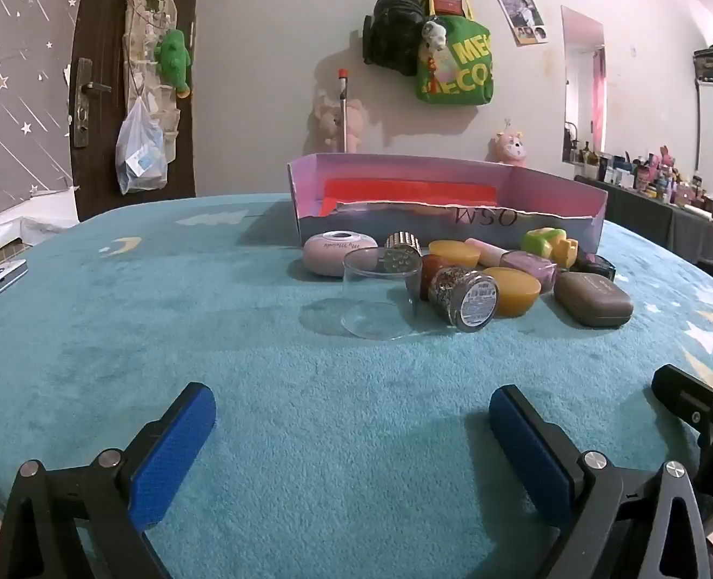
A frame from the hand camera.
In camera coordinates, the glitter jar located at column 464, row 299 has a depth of 152 mm.
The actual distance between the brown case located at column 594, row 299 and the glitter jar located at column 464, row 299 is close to 87 mm.
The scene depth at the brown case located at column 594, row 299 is 157 mm.
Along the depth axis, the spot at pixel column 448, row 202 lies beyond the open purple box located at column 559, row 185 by 103 mm.
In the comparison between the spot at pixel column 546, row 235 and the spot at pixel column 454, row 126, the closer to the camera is the spot at pixel column 546, row 235.
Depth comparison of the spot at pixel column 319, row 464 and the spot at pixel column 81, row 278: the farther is the spot at pixel column 81, row 278.
